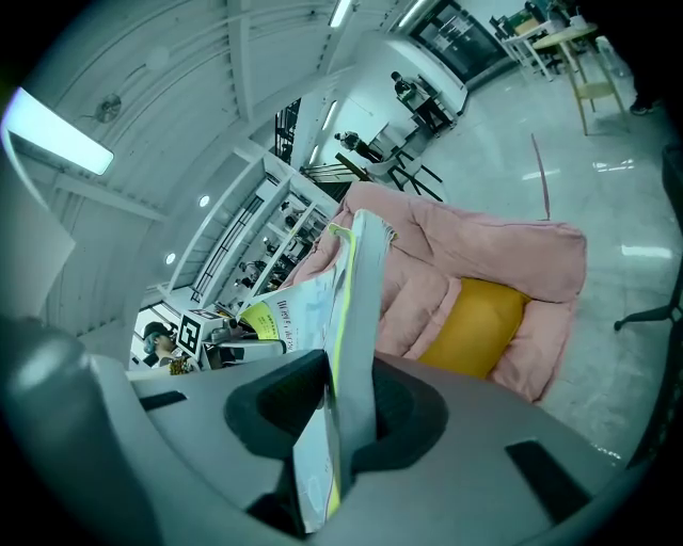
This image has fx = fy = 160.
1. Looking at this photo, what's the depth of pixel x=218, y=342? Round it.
I'd estimate 0.2 metres.
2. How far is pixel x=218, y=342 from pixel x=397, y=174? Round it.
I get 2.0 metres.
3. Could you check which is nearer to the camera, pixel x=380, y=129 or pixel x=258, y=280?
Pretty sure it's pixel x=258, y=280.
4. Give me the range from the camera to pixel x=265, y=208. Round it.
1.6 metres.
